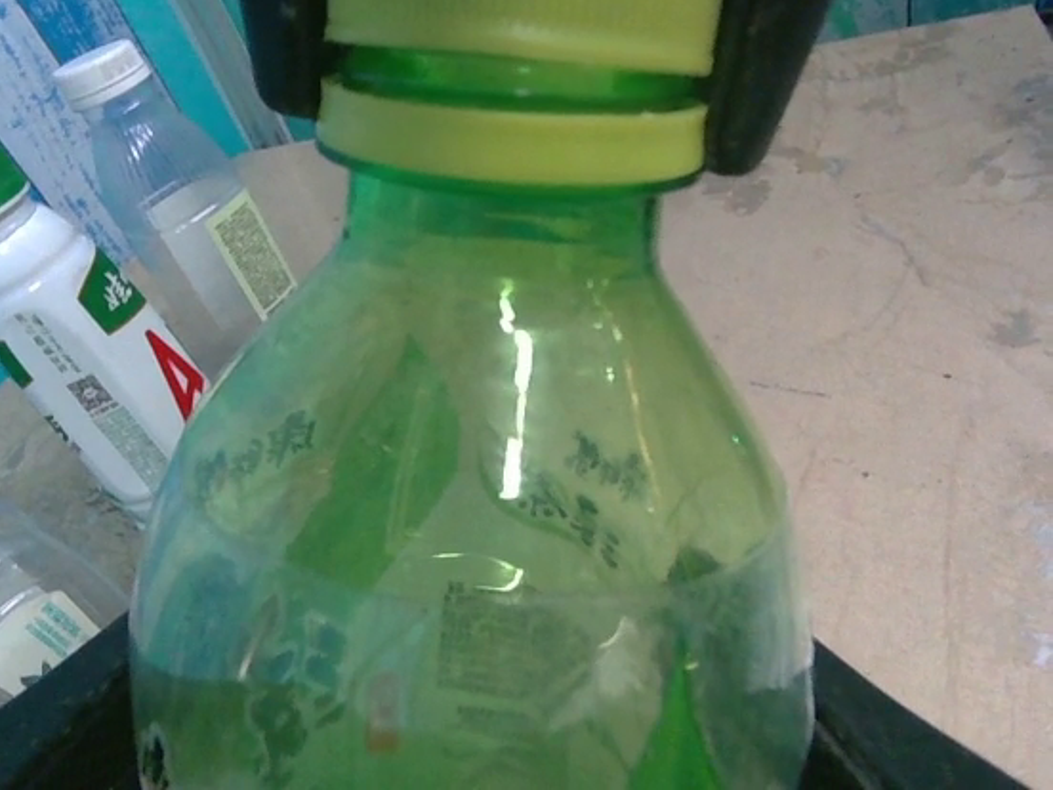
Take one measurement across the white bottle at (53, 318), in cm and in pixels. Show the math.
Actual span ~ 5.2 cm
Edge pixels: (2, 362), (116, 267)
Span in the image = sqrt((116 - 2)**2 + (362 - 267)**2) = 148 px
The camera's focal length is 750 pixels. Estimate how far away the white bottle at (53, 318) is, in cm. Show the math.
Depth = focal length * actual span / span in the image = 750 * 5.2 / 148 = 26.4 cm
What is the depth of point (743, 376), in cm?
32.8
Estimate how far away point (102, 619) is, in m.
0.26
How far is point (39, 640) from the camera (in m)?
0.24
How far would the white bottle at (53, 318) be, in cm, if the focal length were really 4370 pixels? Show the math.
Depth = focal length * actual span / span in the image = 4370 * 5.2 / 148 = 153.5 cm
